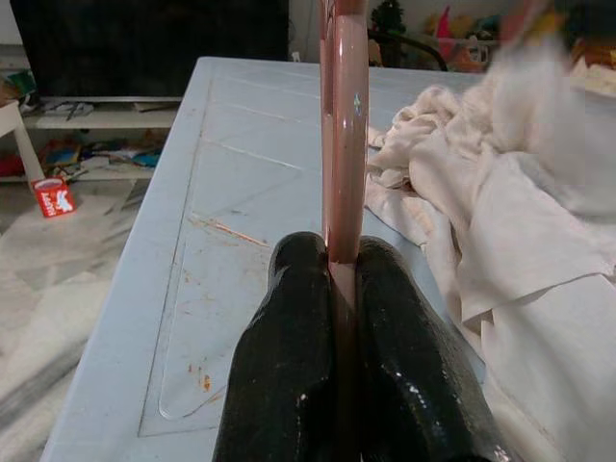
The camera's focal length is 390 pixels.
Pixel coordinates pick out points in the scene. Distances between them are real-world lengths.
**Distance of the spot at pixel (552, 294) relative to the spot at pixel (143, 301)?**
18.7 cm or so.

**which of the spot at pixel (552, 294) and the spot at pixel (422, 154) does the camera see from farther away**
The spot at pixel (422, 154) is further.

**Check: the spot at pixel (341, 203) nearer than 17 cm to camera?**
Yes.

